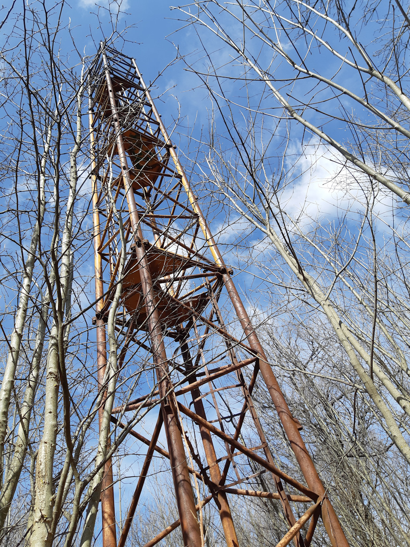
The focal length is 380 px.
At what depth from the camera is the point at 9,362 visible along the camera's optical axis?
2.76 meters

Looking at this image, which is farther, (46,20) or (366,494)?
(366,494)

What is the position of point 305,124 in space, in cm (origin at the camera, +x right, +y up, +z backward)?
(82, 122, -309)

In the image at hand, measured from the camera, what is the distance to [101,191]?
573 cm

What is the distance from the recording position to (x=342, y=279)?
20.3 feet

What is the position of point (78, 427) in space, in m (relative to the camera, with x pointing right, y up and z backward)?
(-0.78, -0.94, -2.32)

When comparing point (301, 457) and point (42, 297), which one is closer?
point (42, 297)

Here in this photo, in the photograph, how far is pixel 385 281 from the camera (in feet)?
22.5

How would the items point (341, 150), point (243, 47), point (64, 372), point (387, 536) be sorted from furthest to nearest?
point (387, 536) > point (243, 47) > point (341, 150) > point (64, 372)

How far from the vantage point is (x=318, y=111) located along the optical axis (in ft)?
8.86

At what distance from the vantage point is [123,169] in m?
4.57

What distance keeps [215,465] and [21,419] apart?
3107mm

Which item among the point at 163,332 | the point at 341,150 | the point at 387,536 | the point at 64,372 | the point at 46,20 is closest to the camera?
the point at 64,372

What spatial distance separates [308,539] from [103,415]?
2.46 m

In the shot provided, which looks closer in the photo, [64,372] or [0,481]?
[64,372]

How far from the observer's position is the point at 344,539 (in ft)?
10.9

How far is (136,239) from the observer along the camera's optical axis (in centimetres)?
457

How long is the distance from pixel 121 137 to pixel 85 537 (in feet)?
18.9

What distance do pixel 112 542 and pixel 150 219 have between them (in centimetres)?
392

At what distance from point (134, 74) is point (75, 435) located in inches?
371

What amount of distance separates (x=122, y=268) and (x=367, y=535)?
9270mm

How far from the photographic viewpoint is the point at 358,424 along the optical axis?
1212 cm

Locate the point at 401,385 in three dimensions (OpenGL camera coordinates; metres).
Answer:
(3.35, -1.91, -6.43)
